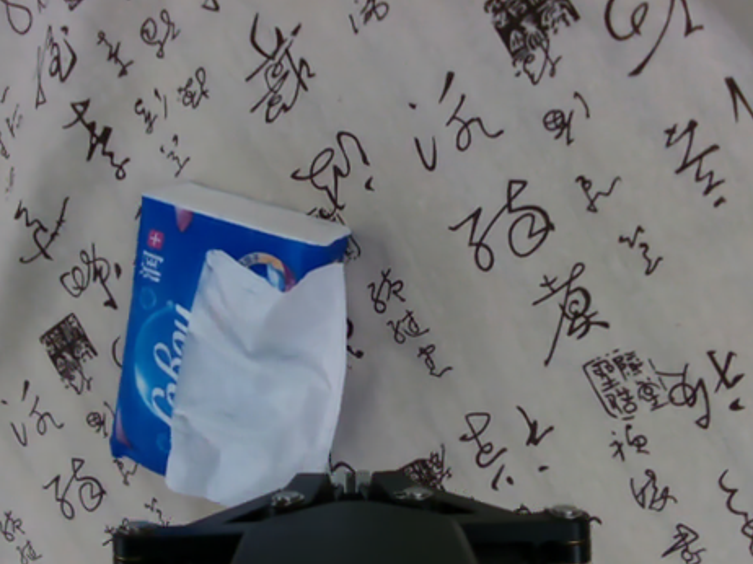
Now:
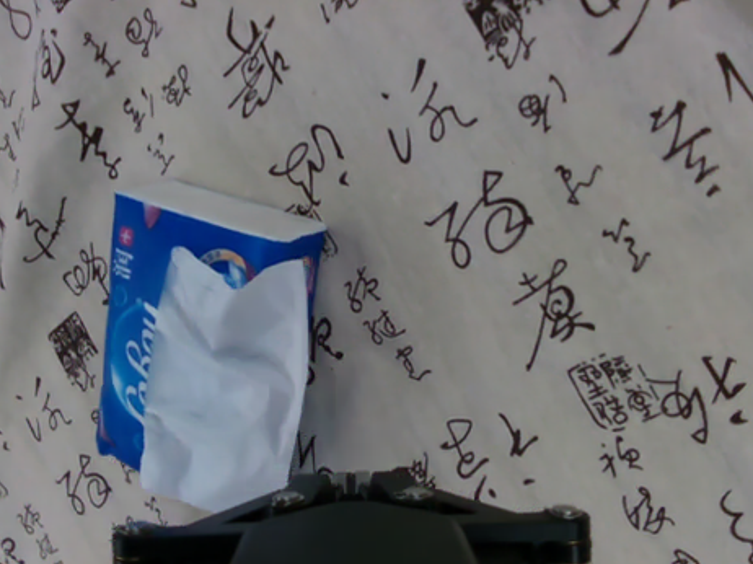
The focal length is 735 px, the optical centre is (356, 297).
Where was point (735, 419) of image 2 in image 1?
[734, 406]
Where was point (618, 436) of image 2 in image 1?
[628, 424]
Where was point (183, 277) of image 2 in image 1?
[220, 280]
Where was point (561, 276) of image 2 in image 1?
[579, 278]
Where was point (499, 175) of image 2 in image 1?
[523, 183]
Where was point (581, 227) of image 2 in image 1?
[599, 233]
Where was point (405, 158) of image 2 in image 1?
[430, 166]
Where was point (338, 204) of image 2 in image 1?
[362, 209]
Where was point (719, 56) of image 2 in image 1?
[727, 80]
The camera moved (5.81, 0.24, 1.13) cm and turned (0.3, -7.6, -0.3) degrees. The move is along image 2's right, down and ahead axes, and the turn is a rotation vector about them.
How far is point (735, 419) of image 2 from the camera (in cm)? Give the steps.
Match in image 1: (734, 406)
Lens distortion: small
Corrected for the turn = (734, 406) rotated by (-0.3, 7.6, 0.3) degrees = (867, 422)
Disparity in x = 867 − 735 = 132 px
Pixels from centre = 867 − 356 = 511 px
Depth = (focal length × move right − pixels from centre × move ahead) / disparity = (735 × 5.81 − 511 × 1.13) / 132 = (4270.35 − 577.43) / 132 = 3692.92 / 132 = 28.0 cm
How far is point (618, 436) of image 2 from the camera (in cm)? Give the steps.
Match in image 1: (628, 424)
Lens distortion: small
Corrected for the turn = (628, 424) rotated by (-0.3, 7.6, 0.3) degrees = (745, 438)
Disparity in x = 745 − 618 = 127 px
Pixels from centre = 745 − 356 = 389 px
Depth = (focal length × move right − pixels from centre × move ahead) / disparity = (735 × 5.81 − 389 × 1.13) / 127 = (4270.35 − 439.57) / 127 = 3830.78 / 127 = 30.2 cm
